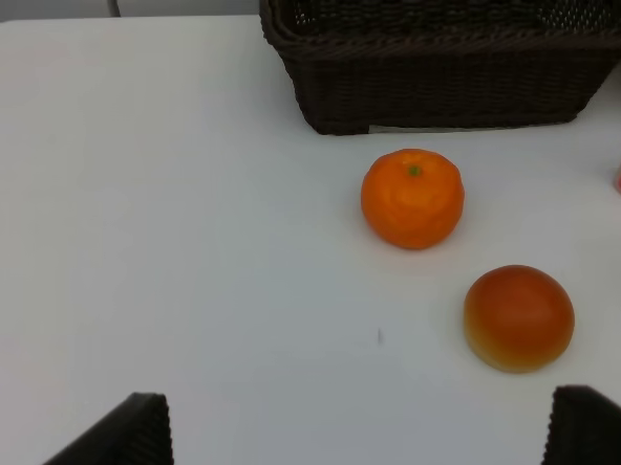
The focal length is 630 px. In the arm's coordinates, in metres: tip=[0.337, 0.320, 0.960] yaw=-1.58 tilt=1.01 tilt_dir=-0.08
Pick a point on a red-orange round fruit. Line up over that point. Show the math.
Red-orange round fruit: pixel (520, 317)
Spot straight below the gripper: below the picture
Offset right in the picture ≈ 0.116 m
Offset up in the picture ≈ 0.127 m
Picture right, in the arm's axes = (cos(yaw), sin(yaw)) = (cos(-1.58), sin(-1.58)) = (-0.009, -1.000)
Picture up, in the arm's axes = (-sin(yaw), cos(yaw)) = (1.000, -0.009)
Move = offset right × picture right + offset up × picture up = 0.116 × (-0.009, -1.000) + 0.127 × (1.000, -0.009) = (0.126, -0.117) m
Goal = tip + move = (0.337, 0.320) + (0.126, -0.117) = (0.463, 0.203) m
Length of the move = √(0.126² + (-0.117)²) = 0.172 m
Lined up before the move (within 0.02 m)? 0.172 ≥ 0.02, so no
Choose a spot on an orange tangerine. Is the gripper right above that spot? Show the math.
Orange tangerine: pixel (413, 198)
Spot straight below the gripper: below the picture
Offset right in the picture ≈ 0.065 m
Offset up in the picture ≈ 0.219 m
Picture right, in the arm's axes = (cos(yaw), sin(yaw)) = (cos(-1.58), sin(-1.58)) = (-0.009, -1.000)
Picture up, in the arm's axes = (-sin(yaw), cos(yaw)) = (1.000, -0.009)
Move = offset right × picture right + offset up × picture up = 0.065 × (-0.009, -1.000) + 0.219 × (1.000, -0.009) = (0.218, -0.067) m
Goal = tip + move = (0.337, 0.320) + (0.218, -0.067) = (0.555, 0.253) m
Length of the move = √(0.218² + (-0.067)²) = 0.228 m
Lined up (within 0.02 m)? 0.228 ≥ 0.02, so no
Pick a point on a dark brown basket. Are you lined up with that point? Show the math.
Dark brown basket: pixel (450, 80)
Spot straight below the gripper: below the picture
Offset right in the picture ≈ 0.096 m
Offset up in the picture ≈ 0.318 m
Picture right, in the arm's axes = (cos(yaw), sin(yaw)) = (cos(-1.58), sin(-1.58)) = (-0.009, -1.000)
Picture up, in the arm's axes = (-sin(yaw), cos(yaw)) = (1.000, -0.009)
Move = offset right × picture right + offset up × picture up = 0.096 × (-0.009, -1.000) + 0.318 × (1.000, -0.009) = (0.317, -0.099) m
Goal = tip + move = (0.337, 0.320) + (0.317, -0.099) = (0.654, 0.221) m
Length of the move = √(0.317² + (-0.099)²) = 0.332 m
Lined up (within 0.02 m)? 0.332 ≥ 0.02, so no
